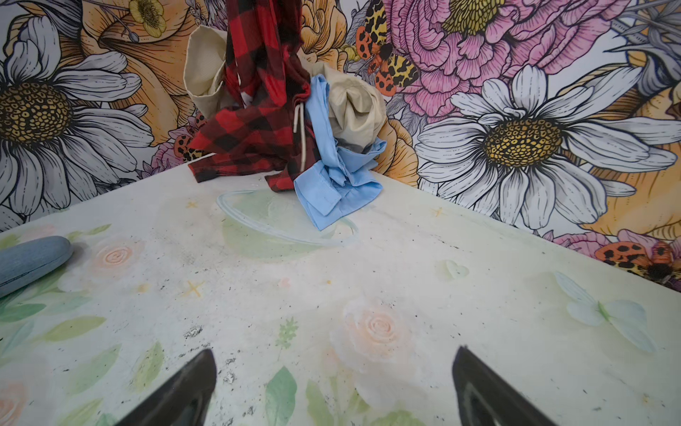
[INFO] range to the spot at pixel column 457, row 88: 42.0 cm
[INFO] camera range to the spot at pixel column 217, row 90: 41.4 cm
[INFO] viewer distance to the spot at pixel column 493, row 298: 32.8 cm
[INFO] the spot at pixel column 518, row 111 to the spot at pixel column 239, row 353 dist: 51.8 cm
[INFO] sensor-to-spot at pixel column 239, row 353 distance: 25.8 cm
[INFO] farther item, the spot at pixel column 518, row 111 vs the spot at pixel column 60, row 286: the spot at pixel column 518, row 111
